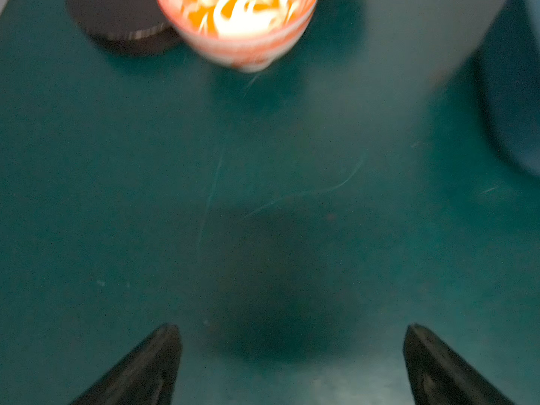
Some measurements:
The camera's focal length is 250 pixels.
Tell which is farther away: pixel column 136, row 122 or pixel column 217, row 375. Pixel column 136, row 122.
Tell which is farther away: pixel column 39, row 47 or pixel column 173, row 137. Pixel column 39, row 47.
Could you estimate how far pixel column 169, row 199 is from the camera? 7.5 in.
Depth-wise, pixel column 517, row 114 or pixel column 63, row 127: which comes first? Pixel column 517, row 114.
